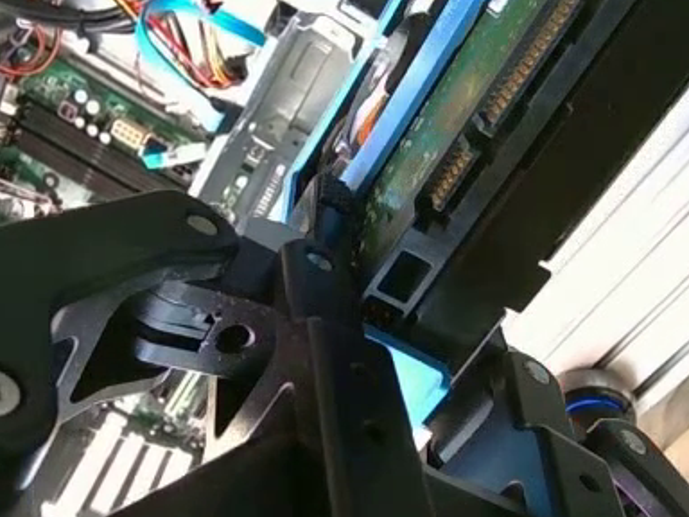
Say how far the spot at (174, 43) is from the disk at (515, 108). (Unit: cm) About 32 centimeters
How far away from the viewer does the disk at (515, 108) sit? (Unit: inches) About 4 inches
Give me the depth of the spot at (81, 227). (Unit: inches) About 4 inches
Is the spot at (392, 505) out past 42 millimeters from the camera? Yes
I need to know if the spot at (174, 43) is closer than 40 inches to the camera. Yes
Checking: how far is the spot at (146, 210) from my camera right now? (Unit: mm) About 107 millimeters
